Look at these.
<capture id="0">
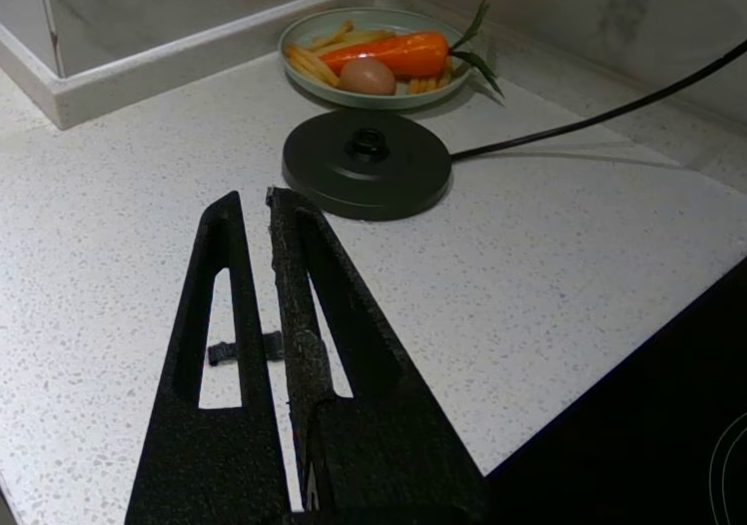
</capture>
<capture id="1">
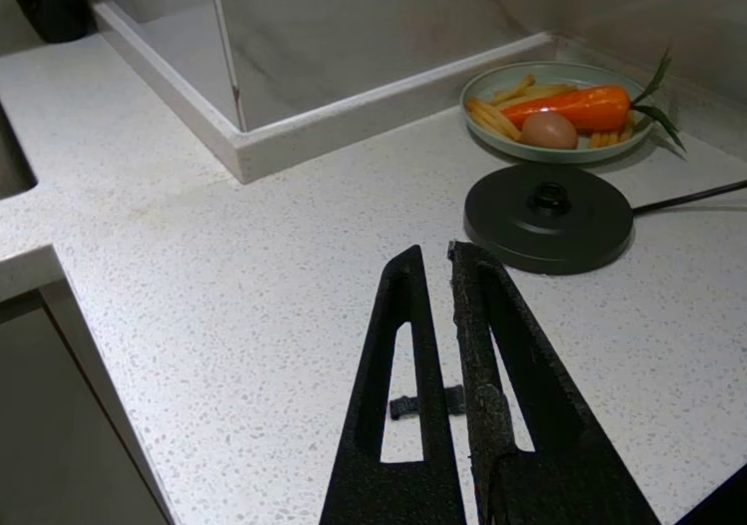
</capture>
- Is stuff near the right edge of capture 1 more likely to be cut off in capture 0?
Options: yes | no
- no
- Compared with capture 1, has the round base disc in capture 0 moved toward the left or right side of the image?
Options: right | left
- left
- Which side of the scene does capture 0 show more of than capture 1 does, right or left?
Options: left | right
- right
